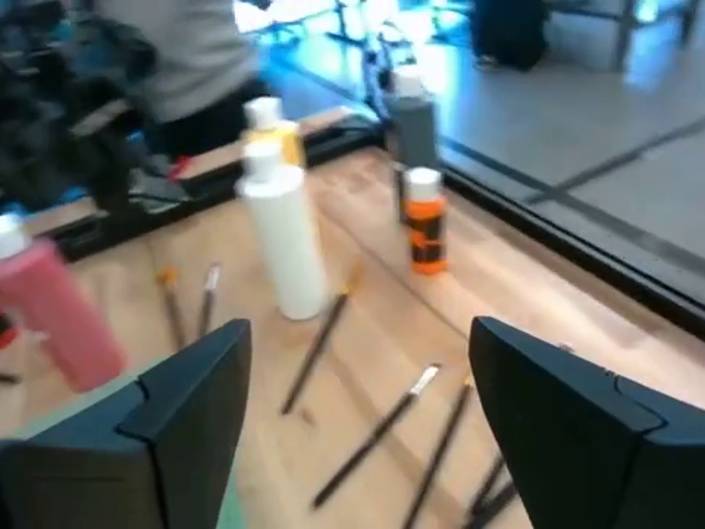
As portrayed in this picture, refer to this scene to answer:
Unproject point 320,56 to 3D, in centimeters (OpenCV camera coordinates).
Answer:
(-27.8, -179.6, 409.3)

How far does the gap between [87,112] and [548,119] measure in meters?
2.61

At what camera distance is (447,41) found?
394.0 cm

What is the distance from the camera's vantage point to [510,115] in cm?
270.5

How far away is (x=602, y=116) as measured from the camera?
8.207 ft

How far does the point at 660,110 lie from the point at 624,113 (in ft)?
0.51

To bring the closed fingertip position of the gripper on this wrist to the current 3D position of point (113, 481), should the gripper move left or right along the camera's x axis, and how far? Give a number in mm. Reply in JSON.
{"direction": "left", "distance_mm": 29}

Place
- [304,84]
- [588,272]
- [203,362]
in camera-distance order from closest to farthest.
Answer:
1. [203,362]
2. [588,272]
3. [304,84]

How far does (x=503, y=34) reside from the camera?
3.23 metres

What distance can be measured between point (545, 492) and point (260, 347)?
0.36 m

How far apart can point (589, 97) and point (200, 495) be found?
3.12m

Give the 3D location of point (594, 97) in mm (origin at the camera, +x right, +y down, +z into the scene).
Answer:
(1339, -927, 2705)

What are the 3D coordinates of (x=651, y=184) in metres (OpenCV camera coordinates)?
(1.203, -0.323, 1.978)

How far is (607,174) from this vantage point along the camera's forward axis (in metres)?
2.09

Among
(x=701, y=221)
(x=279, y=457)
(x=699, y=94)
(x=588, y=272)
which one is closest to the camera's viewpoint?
(x=279, y=457)

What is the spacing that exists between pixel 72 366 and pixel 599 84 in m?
3.17

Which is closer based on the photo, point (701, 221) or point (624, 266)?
point (624, 266)

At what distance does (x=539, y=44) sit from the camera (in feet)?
10.50

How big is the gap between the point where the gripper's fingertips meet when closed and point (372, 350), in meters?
0.29

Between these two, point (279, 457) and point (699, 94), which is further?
point (699, 94)

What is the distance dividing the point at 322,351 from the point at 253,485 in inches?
4.79

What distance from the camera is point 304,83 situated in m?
3.61

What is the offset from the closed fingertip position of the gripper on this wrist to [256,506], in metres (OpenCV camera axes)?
(-0.068, 0.141, 0.200)

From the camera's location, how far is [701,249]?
5.415ft

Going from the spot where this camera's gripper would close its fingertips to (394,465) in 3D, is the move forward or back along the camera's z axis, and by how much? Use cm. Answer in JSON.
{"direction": "forward", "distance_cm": 20.9}

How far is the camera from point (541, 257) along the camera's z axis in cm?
46.0

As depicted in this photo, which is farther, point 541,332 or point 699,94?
point 699,94
